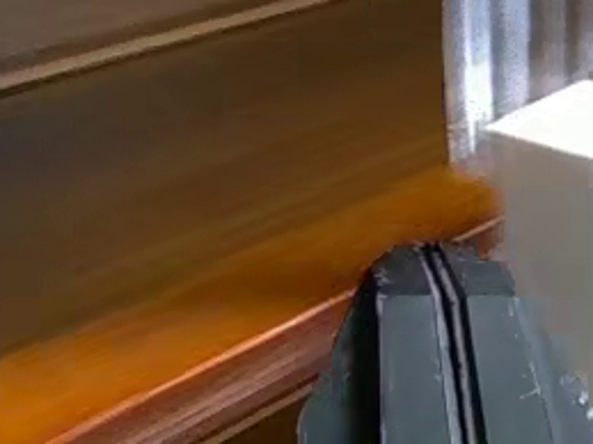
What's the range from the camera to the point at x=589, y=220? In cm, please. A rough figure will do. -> About 12 cm
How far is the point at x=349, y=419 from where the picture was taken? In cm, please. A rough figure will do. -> About 8 cm
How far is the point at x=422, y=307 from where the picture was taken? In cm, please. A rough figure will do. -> About 9 cm
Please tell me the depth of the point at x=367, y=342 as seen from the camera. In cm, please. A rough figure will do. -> About 9 cm
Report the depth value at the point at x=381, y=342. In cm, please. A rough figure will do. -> About 8 cm
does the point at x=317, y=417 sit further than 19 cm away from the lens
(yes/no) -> No
